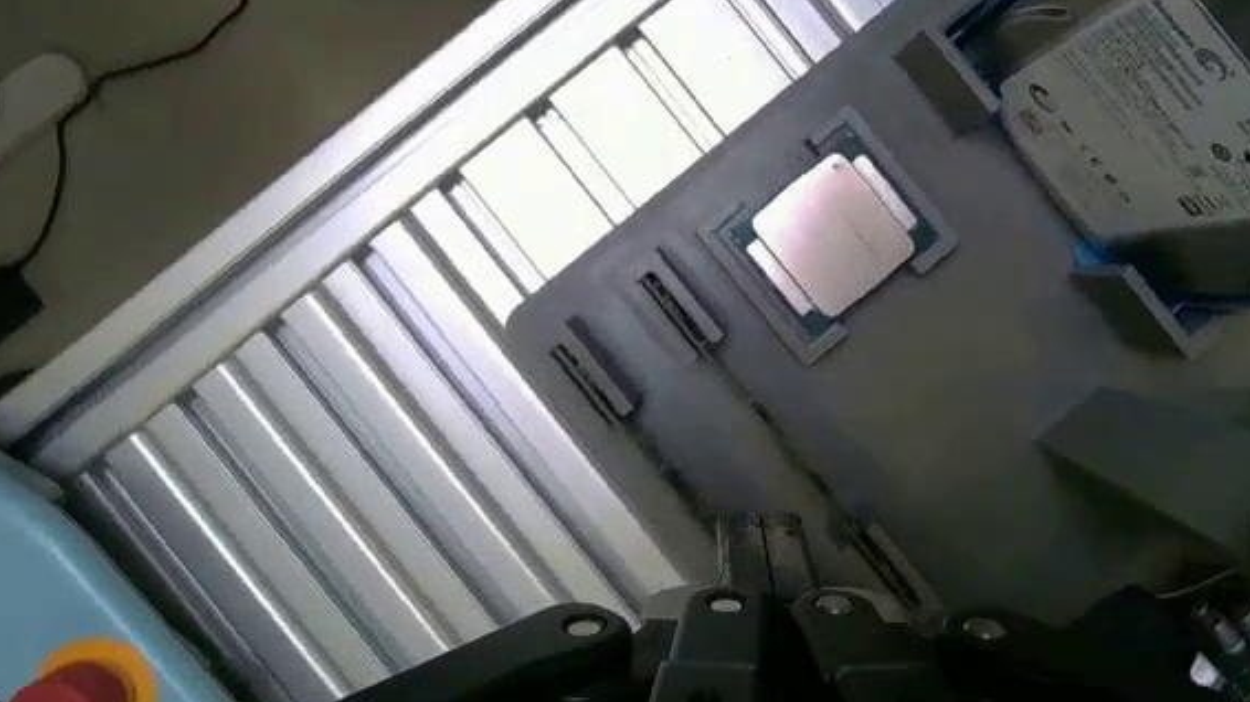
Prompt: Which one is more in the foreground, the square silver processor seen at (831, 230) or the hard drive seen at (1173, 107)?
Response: hard drive

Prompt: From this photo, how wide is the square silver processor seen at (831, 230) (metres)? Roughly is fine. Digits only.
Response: 0.05

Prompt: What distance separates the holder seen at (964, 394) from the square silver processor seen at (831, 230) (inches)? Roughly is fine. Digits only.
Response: 3

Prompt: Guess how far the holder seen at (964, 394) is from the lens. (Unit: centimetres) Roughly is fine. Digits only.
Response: 29

